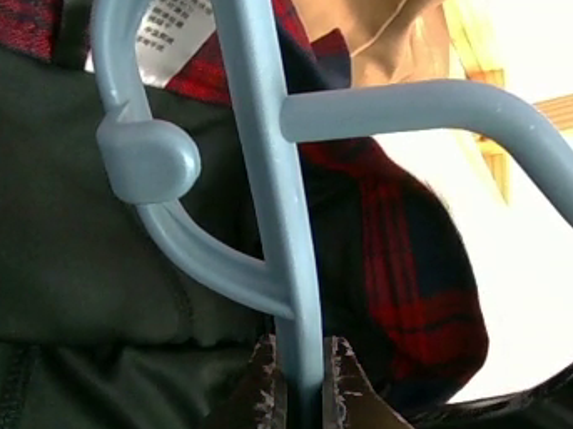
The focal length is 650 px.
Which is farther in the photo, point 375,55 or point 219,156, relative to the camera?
point 375,55

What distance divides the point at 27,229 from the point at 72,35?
53mm

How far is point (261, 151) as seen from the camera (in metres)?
0.098

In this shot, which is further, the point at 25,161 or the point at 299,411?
the point at 25,161

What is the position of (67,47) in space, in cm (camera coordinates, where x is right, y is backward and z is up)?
(-5.8, -17.8, 4.4)

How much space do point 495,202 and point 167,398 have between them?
0.524 meters

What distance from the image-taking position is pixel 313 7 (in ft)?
1.130

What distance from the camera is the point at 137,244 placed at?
19.4 cm

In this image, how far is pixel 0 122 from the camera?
16.6 cm

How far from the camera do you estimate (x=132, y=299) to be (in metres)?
0.185

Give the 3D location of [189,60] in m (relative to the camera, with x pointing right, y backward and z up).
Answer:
(-0.032, -0.221, 0.051)

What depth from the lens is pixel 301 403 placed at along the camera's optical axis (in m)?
0.116

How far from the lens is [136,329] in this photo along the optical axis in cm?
18.6

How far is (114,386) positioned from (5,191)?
0.193 feet

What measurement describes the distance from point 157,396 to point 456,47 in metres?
0.660

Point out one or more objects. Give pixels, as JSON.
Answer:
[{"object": "hanger", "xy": [263, 121]}]

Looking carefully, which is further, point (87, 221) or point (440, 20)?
point (440, 20)

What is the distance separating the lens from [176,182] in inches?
4.02
